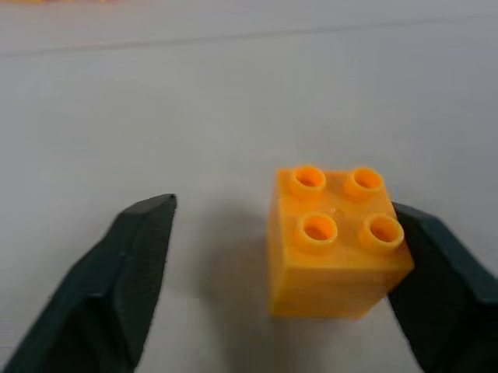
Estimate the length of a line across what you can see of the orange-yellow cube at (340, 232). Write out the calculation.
Actual size ≈ 4.5 cm
Edges: (338, 317), (343, 171)
Apparent size = √((343 - 338)² + (317 - 171)²) = 146 px
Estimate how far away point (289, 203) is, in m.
0.087
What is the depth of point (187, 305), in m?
0.095
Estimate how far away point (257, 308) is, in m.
0.097
